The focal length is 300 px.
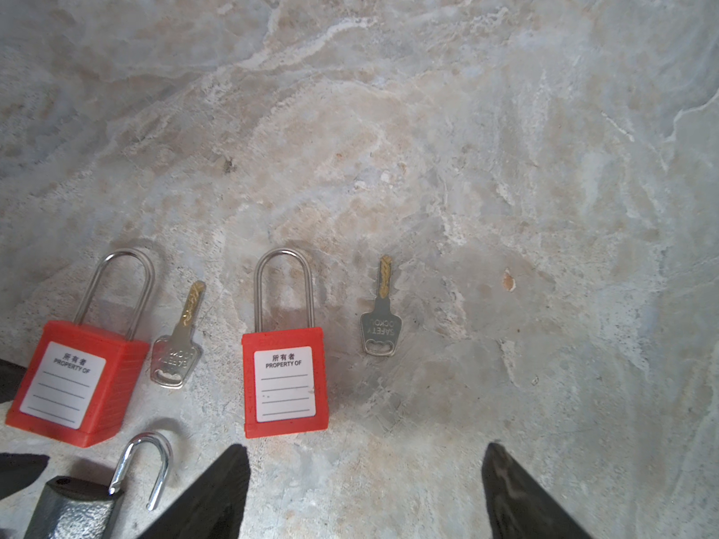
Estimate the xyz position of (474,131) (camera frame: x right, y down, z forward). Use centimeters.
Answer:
(7.3, -8.1, 19.9)

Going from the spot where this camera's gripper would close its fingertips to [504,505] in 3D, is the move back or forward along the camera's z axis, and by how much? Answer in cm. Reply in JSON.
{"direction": "back", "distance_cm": 1.7}

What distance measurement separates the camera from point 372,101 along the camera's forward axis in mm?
198

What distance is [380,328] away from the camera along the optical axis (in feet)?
0.550

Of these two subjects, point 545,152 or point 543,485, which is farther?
point 545,152

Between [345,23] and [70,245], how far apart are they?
207mm

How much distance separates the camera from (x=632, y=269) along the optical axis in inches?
7.38

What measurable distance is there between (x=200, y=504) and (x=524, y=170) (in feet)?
0.720

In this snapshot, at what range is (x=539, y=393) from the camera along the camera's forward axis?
168 mm

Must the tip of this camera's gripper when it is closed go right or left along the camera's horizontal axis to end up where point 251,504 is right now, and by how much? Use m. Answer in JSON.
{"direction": "left", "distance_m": 0.053}

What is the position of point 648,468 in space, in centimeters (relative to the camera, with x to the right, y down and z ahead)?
(16.2, 10.4, 16.4)

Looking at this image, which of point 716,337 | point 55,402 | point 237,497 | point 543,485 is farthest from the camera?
point 716,337

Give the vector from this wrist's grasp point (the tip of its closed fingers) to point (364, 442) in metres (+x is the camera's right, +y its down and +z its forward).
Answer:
(0.004, 0.030, 0.065)

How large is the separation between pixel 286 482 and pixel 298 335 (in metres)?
0.073

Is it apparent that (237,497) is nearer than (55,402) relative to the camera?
Yes

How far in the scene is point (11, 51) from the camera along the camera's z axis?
188mm

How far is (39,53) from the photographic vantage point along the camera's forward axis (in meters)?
0.189

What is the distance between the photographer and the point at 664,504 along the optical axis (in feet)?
0.527

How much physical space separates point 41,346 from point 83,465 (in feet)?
0.197

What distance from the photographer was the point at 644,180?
0.200m

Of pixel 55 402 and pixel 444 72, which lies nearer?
pixel 55 402

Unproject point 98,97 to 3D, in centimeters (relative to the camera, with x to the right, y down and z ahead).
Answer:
(-15.4, -9.5, 18.6)

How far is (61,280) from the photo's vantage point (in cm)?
16.3

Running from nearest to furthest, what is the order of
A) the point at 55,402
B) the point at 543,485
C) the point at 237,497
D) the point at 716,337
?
the point at 237,497 < the point at 55,402 < the point at 543,485 < the point at 716,337

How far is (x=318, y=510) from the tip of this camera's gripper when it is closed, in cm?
8.5

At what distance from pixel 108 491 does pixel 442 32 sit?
12.30 inches

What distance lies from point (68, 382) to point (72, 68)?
17.3cm
